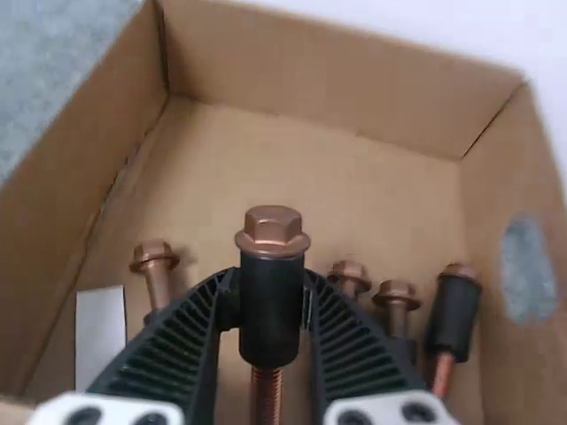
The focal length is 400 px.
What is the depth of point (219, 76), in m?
0.23
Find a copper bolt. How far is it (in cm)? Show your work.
Pixel: (351, 274)
Endpoints: (337, 261), (365, 292)
Apparent size = sqrt((365 - 337)^2 + (292 - 261)^2) = 42 px
Physical size: about 1.9 cm
Depth = focal length * physical size / apparent size = 400 * 1.9 / 42 = 18.1 cm
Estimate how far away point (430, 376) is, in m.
0.17
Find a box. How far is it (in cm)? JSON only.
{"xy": [221, 108], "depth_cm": 24.1}
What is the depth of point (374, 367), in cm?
9.0
